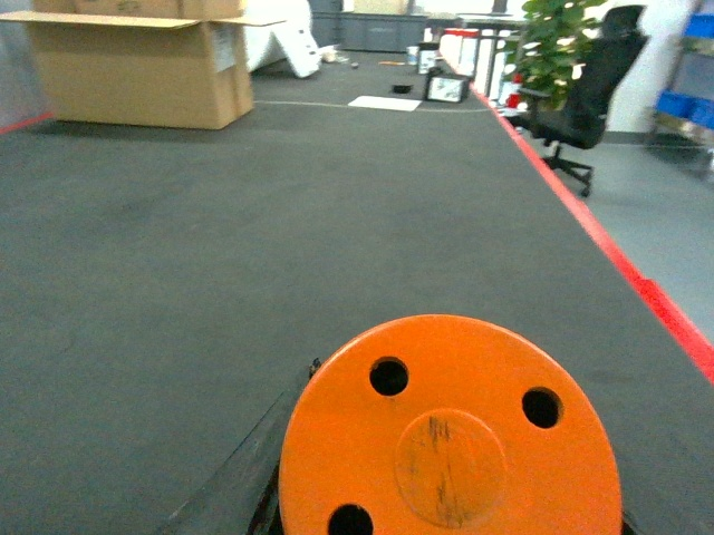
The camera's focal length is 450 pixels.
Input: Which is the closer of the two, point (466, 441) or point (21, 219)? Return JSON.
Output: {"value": "point (466, 441)"}
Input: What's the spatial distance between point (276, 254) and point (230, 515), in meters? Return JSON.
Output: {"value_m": 0.576}
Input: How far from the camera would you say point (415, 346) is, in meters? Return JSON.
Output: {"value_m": 0.067}
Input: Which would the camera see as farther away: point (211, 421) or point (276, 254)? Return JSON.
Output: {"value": "point (276, 254)"}
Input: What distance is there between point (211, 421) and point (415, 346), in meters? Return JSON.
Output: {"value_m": 0.360}
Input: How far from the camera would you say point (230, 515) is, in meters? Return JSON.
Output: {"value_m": 0.061}
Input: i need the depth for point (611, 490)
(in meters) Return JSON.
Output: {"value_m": 0.062}
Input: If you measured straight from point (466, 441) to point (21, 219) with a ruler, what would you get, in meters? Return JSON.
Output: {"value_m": 0.843}
